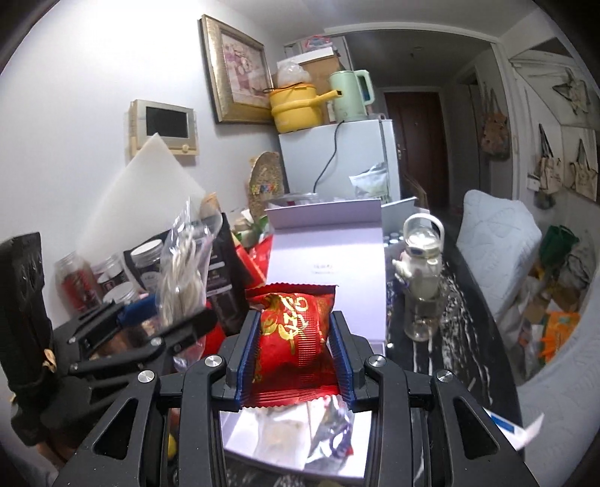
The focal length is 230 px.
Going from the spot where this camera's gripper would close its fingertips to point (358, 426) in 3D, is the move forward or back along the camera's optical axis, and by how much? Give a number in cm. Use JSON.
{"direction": "forward", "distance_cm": 12.8}

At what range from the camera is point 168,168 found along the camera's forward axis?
1.631 feet

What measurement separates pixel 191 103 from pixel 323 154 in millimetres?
582

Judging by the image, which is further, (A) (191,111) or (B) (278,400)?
(A) (191,111)

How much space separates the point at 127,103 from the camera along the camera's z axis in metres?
0.359

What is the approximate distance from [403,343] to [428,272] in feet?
0.505

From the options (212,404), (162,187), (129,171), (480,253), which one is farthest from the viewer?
(480,253)

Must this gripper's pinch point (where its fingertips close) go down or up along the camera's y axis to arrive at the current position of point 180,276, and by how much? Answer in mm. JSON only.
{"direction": "up", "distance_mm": 22}

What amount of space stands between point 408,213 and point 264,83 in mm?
913

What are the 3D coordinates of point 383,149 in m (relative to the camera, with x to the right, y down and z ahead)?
(0.368, -0.441, 0.839)

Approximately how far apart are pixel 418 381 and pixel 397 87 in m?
4.004

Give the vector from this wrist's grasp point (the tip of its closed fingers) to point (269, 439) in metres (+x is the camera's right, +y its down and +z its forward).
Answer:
(-0.039, 0.237, 0.131)

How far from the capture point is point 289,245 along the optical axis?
0.461 m

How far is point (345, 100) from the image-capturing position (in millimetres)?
804

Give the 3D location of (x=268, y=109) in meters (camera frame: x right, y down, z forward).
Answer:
(-0.124, -0.678, 0.917)

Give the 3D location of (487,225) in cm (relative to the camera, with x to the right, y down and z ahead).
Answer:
(58.6, -9.0, 51.9)

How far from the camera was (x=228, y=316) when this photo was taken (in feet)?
1.470

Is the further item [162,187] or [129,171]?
[162,187]

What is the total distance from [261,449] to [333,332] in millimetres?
296

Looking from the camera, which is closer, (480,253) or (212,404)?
(212,404)

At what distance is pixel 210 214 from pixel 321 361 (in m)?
0.379

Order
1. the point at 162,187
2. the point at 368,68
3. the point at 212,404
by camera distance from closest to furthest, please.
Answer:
the point at 212,404, the point at 162,187, the point at 368,68

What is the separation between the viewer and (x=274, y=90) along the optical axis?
82.1cm

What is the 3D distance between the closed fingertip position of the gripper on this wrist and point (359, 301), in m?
0.270

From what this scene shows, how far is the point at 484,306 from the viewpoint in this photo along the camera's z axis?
39.7 cm

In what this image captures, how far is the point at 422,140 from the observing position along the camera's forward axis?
2892 mm

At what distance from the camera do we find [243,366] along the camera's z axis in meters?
0.075
